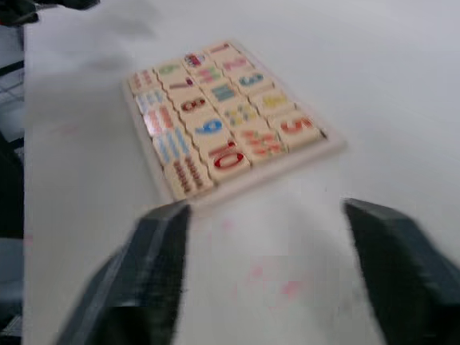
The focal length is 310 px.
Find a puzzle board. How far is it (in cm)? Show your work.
Location: (222, 128)
Edge pixels: (144, 150), (290, 93)
Size in the image = √((290 - 144)² + (150 - 93)²) = 157 px
Physical size ≈ 12.6 cm
Distance from the camera = focal length · physical size / size in the image = 310 · 12.6 / 157 = 24.9 cm
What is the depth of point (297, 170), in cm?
20.1
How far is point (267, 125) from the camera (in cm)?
22.9
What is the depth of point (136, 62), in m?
0.34
